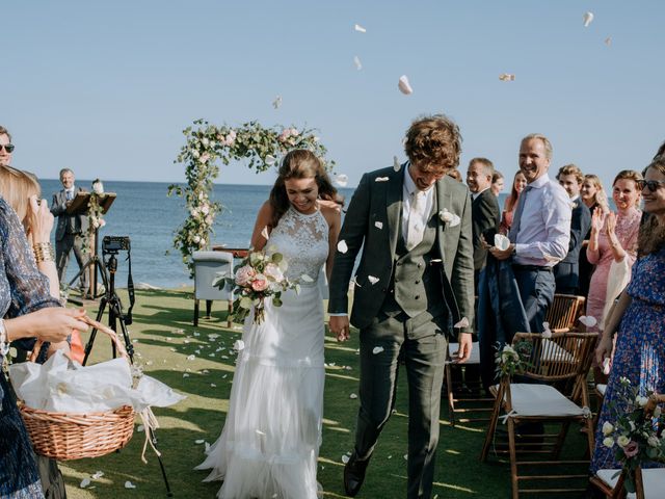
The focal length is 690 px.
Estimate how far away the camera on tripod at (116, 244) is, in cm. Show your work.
Edge pixels: (101, 245), (131, 245)
Real span ≈ 27.4 cm
Apparent span = 131 - 101 = 30 px
Depth = focal length * real span / apparent span = 690 * 27.4 / 30 = 630.2 cm
